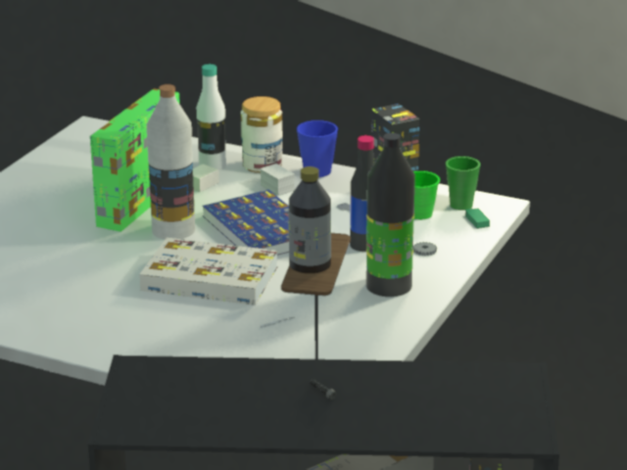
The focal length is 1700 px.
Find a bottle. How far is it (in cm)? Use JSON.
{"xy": [211, 122], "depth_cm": 364.5}
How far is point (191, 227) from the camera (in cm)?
342.2
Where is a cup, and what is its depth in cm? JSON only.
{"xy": [461, 181], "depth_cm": 348.4}
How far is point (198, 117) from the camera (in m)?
3.655
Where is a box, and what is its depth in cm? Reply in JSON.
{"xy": [122, 165], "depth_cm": 339.5}
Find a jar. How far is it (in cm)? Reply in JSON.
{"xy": [261, 133], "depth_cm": 363.7}
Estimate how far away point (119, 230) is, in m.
3.441
